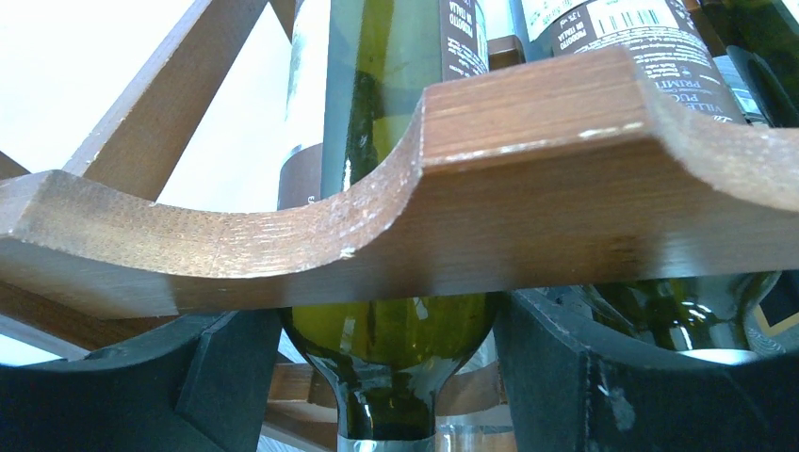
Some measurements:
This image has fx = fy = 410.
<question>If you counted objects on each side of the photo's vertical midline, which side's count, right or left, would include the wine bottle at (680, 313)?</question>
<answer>Right.</answer>
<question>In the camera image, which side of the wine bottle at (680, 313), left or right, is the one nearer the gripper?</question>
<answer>Left.</answer>
